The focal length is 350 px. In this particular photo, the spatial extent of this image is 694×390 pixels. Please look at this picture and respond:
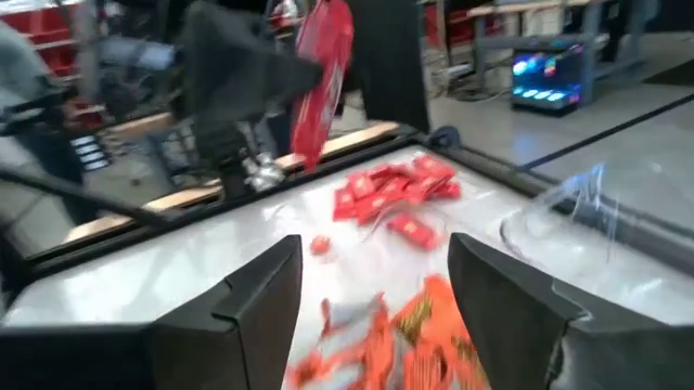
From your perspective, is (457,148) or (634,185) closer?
(457,148)

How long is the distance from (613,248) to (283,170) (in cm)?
53.7

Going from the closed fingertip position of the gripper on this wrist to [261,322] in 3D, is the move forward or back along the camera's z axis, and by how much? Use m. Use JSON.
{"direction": "back", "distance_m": 0.042}

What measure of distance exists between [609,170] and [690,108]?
108.5 centimetres

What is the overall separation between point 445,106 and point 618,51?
4.749 ft

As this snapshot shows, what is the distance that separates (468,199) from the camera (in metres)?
0.524

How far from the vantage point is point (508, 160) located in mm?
2284

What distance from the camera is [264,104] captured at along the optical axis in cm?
19.6

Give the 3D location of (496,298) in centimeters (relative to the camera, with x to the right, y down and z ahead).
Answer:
(3.4, 2.4, 8.0)

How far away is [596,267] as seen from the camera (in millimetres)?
359

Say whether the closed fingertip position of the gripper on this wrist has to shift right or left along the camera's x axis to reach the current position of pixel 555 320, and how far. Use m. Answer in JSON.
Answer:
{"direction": "right", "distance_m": 0.026}

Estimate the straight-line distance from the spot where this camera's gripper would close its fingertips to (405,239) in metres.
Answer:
0.372

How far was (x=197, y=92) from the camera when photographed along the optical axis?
0.648 ft

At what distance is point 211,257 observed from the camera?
1.765 ft

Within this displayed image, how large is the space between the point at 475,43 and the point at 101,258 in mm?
3427

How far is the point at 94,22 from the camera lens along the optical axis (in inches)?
6.93

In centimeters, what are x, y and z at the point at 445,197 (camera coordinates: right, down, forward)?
(15.3, 0.5, 54.4)

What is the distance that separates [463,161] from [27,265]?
0.738 metres

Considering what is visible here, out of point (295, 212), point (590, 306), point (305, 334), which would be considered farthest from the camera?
point (295, 212)

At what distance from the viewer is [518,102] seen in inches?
115.98

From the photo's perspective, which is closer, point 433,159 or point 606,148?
point 433,159

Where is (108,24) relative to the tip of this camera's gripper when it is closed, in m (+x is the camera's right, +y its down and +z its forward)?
(-0.133, -0.106, 0.071)

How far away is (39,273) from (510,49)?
333.8 centimetres

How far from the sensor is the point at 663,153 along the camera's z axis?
204.4 cm

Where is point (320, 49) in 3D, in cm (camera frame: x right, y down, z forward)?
(-1.4, -7.7, 18.7)

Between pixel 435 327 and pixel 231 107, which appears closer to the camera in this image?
pixel 231 107

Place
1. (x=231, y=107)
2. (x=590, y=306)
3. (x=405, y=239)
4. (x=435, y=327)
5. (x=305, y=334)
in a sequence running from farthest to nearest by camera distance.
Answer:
(x=405, y=239) > (x=305, y=334) > (x=435, y=327) > (x=231, y=107) > (x=590, y=306)
